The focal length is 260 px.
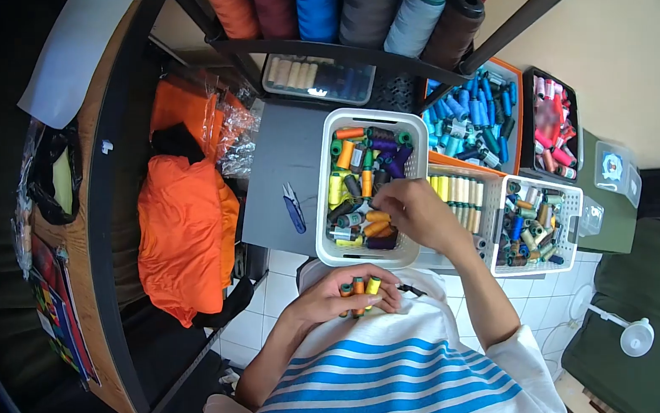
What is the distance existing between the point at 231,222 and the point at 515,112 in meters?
0.81

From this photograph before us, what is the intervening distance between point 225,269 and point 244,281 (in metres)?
0.30

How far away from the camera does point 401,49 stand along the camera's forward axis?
0.23 m

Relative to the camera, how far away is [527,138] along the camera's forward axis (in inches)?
16.53

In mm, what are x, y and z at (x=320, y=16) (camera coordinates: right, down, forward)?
(-12, -186, 205)

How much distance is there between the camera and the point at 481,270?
12.09 inches

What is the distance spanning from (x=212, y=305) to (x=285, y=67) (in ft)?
2.27

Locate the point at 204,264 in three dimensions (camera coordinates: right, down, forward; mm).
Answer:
(-360, 168, 670)

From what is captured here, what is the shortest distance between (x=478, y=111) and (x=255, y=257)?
1184 mm

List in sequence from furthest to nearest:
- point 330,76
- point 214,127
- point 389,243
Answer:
point 214,127 → point 389,243 → point 330,76

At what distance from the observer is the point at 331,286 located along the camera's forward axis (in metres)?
0.35

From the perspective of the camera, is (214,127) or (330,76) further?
(214,127)

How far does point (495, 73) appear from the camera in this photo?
440 millimetres

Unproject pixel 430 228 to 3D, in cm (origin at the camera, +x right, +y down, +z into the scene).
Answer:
(12.7, 2.8, 31.1)

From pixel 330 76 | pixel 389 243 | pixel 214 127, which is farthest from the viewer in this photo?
pixel 214 127

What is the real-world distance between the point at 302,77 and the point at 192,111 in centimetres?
33.2

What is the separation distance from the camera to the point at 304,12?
7.90 inches

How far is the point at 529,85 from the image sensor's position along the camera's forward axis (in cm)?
38.7

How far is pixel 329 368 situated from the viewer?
248 millimetres

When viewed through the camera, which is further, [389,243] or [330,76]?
[389,243]

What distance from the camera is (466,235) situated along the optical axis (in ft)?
1.01

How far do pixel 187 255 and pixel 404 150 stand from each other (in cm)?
64.2
